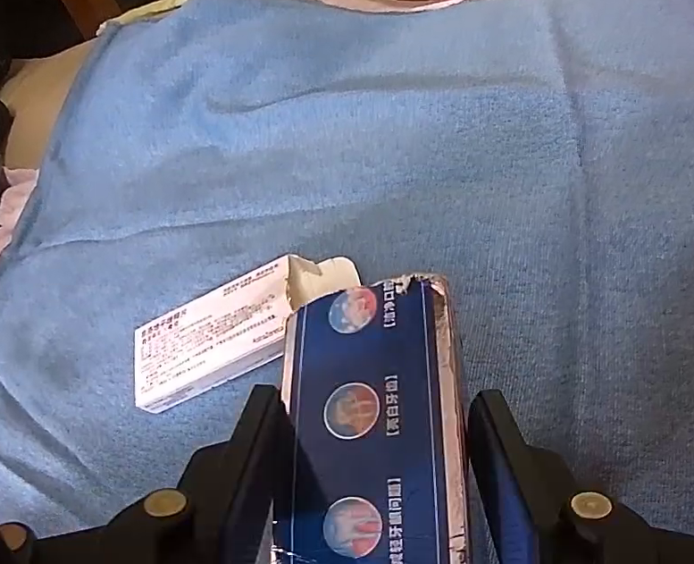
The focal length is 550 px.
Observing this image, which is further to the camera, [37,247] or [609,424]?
[37,247]

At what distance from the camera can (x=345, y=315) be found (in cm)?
11.8

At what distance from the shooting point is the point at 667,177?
22.6 cm

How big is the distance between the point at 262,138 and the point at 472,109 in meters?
0.167

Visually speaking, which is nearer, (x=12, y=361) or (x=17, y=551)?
(x=17, y=551)

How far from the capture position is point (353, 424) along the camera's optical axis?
0.104 metres

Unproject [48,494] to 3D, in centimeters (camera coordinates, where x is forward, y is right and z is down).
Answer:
(25.2, -16.3, 11.7)

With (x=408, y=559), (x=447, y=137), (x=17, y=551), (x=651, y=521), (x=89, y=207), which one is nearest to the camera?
(x=17, y=551)

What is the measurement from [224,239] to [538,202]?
0.616ft

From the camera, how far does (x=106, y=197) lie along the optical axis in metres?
0.450

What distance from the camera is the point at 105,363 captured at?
0.304 meters

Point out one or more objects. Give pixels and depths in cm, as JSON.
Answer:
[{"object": "toothpaste box", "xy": [370, 483], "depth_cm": 9.7}, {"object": "blanket", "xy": [630, 206], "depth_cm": 22.5}, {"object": "small carton", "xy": [209, 339], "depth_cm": 25.0}]

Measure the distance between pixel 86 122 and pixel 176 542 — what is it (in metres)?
0.539

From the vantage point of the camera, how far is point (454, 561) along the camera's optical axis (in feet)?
0.282

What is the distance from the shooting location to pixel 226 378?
25.4cm

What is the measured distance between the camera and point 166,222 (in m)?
0.380

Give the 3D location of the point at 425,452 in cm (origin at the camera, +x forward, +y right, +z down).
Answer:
(9.5, 1.4, 3.1)

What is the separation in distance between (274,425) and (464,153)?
23.0 cm
